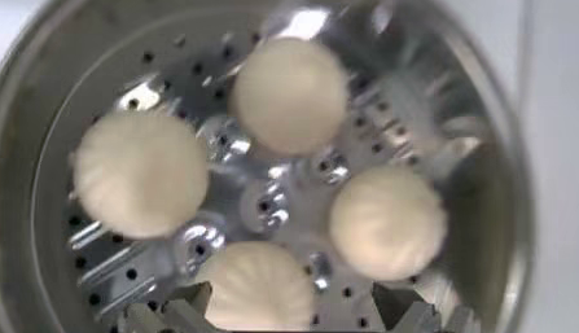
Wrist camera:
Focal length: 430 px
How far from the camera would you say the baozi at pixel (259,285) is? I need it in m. About 0.223 m.
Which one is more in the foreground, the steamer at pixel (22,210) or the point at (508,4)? The steamer at pixel (22,210).
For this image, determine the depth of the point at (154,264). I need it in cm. About 25.5 cm.
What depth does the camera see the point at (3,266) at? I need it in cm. About 18.8 cm.
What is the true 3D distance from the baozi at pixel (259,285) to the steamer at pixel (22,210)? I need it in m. About 0.134 m.
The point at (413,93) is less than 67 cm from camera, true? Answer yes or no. Yes.
